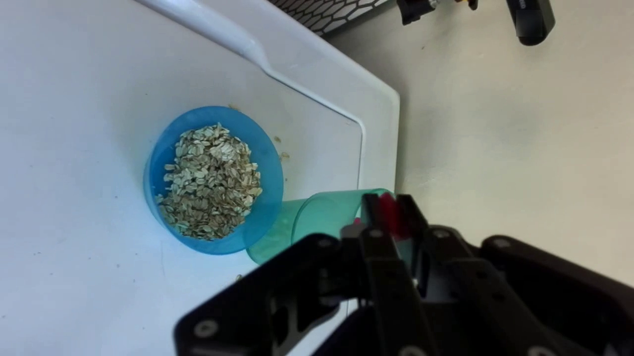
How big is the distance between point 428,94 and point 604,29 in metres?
0.24

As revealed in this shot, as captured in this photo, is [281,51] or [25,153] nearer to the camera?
[25,153]

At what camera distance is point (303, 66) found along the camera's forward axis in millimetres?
435

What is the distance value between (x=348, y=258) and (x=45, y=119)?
24.3cm

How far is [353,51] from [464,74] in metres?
0.27

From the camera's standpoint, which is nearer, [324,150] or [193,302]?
[193,302]

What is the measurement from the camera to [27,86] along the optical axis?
242 millimetres

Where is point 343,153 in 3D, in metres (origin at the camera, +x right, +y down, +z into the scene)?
(0.031, -0.035, 0.476)

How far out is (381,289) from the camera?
91mm

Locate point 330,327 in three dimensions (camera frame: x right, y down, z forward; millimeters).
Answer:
(4, 49, 120)

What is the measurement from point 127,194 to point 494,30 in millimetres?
568

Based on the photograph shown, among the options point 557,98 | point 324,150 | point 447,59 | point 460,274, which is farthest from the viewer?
point 447,59

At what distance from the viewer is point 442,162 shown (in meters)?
0.58

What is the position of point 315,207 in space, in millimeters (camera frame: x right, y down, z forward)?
(-3, 23, 293)

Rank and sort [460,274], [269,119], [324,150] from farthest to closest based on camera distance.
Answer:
[324,150] > [269,119] > [460,274]

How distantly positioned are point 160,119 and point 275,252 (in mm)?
147

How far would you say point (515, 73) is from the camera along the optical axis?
0.54m

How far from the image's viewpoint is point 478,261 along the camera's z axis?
0.341 ft

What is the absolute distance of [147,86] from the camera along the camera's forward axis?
0.982 ft

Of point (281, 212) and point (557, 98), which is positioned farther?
point (557, 98)

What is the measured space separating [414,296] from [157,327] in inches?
10.52

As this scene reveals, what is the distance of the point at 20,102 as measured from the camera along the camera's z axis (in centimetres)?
23.9

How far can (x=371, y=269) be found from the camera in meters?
0.10
